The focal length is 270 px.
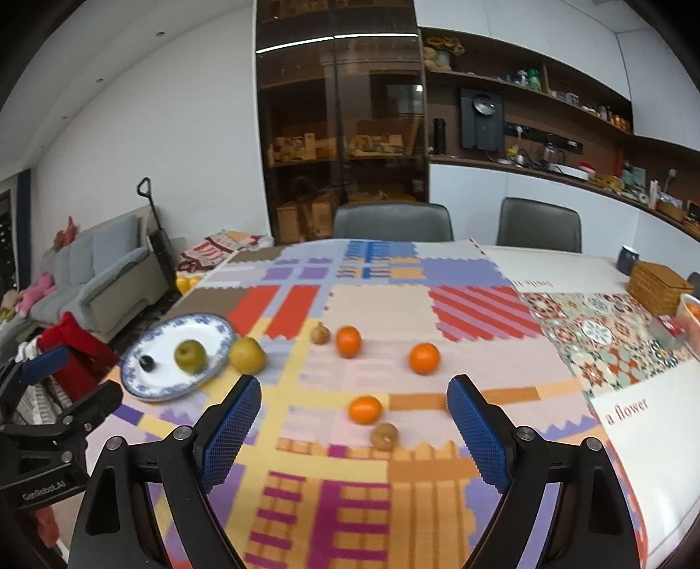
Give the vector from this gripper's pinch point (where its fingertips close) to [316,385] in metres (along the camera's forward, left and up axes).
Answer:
(0.187, 0.047, -0.066)

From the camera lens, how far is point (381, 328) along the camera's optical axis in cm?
41.0

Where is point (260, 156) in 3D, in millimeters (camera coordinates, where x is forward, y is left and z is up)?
(1175, 479, 744)

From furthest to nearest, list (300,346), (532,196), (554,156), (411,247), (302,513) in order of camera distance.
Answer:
(554,156), (532,196), (411,247), (300,346), (302,513)

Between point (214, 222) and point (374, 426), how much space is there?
1890mm

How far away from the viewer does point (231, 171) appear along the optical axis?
4.941ft

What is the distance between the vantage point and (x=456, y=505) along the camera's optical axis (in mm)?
174

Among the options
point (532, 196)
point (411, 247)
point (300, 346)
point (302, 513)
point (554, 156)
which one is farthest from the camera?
point (554, 156)

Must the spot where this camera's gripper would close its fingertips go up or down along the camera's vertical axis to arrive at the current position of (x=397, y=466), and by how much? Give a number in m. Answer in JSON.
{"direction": "down", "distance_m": 0.119}

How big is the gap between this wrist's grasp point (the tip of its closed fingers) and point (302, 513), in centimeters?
16.3

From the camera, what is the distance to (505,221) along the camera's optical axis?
834 millimetres

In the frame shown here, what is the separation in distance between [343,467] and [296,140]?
1476mm

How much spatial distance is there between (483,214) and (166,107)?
7.400 feet

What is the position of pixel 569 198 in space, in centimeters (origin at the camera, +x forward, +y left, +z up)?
(100.0, -112.3, 53.8)

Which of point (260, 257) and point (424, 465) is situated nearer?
point (424, 465)

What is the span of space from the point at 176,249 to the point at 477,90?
2397 mm

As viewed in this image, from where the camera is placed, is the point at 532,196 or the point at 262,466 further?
the point at 532,196

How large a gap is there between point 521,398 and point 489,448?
265 millimetres

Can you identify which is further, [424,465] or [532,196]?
[532,196]

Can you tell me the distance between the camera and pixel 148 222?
1.575 metres

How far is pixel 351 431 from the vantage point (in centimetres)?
25.8

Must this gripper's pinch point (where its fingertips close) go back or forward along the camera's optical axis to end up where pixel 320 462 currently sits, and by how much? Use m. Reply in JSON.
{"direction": "forward", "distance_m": 0.098}

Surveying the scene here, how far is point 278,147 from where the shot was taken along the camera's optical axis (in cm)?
125.7

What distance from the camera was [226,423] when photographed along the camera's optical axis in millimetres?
76

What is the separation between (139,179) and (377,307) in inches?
91.09

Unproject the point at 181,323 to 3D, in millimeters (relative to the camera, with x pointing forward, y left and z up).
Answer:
(429, 323, -40)

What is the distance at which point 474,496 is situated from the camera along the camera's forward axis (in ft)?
0.586
